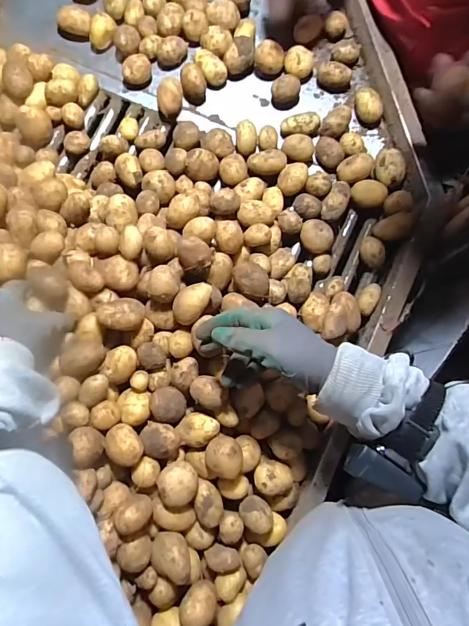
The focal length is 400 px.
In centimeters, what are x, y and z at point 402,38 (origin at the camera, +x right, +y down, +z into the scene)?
(25.0, -40.6, 59.8)

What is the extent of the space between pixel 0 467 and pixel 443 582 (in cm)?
32.2

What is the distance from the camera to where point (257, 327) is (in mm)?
437

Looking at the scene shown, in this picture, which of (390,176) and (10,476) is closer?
(10,476)

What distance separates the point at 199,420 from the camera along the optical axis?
0.513 meters

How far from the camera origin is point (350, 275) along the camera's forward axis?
0.627m

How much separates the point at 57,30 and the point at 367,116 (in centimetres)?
53.8

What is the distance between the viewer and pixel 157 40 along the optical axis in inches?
25.60

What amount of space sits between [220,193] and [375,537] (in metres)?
0.452

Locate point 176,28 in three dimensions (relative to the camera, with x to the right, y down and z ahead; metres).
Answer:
(-0.094, -0.463, 0.656)

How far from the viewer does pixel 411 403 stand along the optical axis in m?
0.368

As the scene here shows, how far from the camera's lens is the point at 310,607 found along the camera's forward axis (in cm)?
27.2

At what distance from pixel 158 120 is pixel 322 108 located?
27.1 cm

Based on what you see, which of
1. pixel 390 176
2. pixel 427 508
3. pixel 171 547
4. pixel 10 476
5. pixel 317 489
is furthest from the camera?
pixel 390 176

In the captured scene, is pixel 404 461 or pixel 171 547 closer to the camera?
pixel 404 461

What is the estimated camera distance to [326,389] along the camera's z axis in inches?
15.39

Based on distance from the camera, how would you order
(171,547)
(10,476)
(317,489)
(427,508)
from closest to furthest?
(10,476)
(427,508)
(171,547)
(317,489)

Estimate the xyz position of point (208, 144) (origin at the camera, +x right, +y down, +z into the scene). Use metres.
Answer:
(-0.040, -0.262, 0.626)

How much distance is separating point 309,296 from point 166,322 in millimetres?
212

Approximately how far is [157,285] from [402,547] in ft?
1.229

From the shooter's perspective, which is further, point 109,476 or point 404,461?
point 109,476

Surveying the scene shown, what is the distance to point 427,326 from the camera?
0.633m

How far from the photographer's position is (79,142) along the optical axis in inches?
24.98
